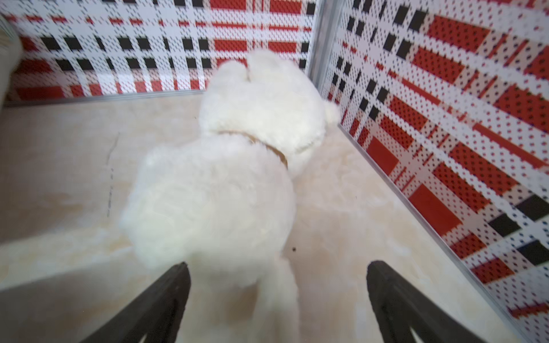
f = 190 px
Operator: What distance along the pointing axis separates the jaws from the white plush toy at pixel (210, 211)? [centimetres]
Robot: For the fingertips to be even with the white plush toy at pixel (210, 211), the arm must advance 2.9 centimetres.
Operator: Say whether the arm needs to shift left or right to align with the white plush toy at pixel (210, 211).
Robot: From the hand's current position, the white plush toy at pixel (210, 211) is to the left.
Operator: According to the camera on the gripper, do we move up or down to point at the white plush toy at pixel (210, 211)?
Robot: To point straight at the white plush toy at pixel (210, 211), the robot's hand shifts in its camera picture up.
